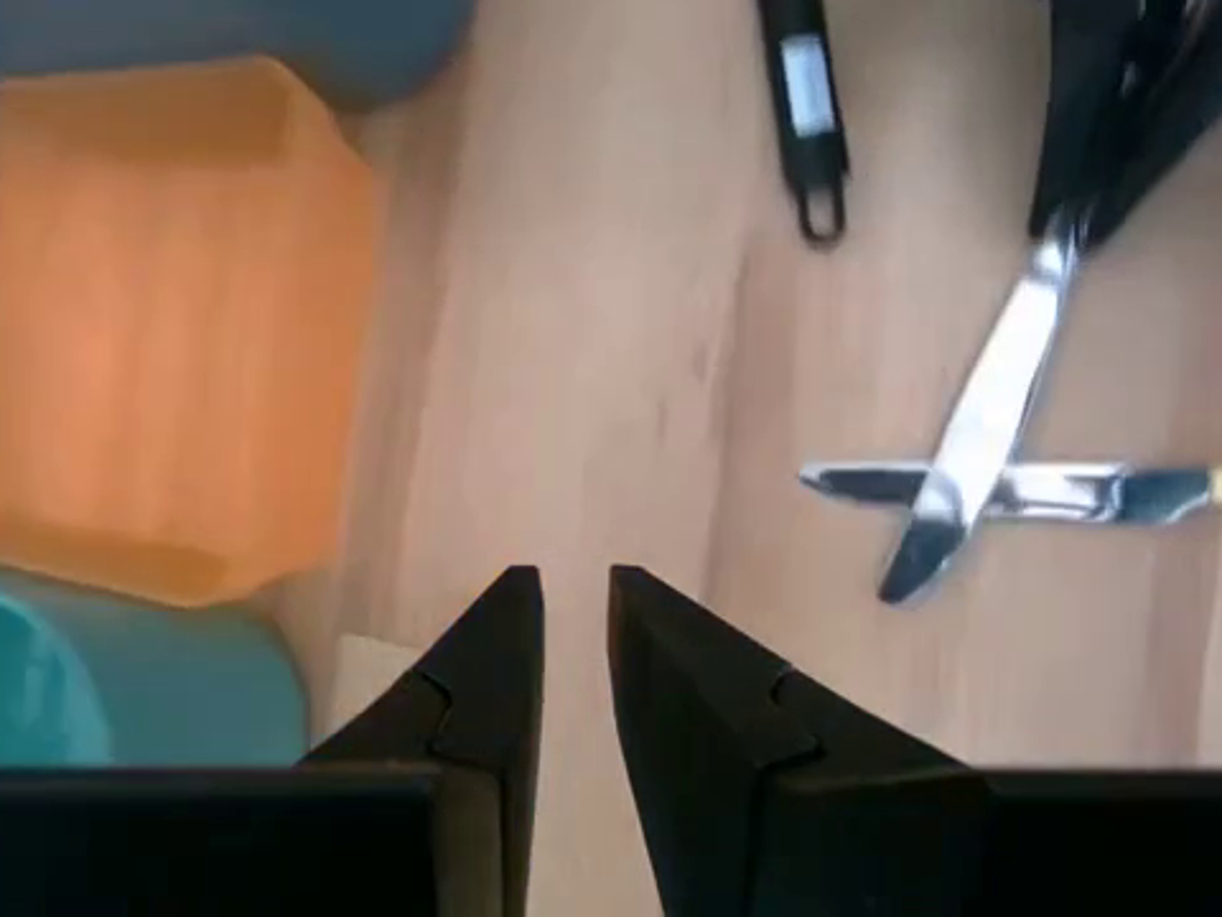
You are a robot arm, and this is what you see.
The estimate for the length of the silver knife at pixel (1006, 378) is 12.1 cm.
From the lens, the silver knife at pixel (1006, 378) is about 24.8 cm away.
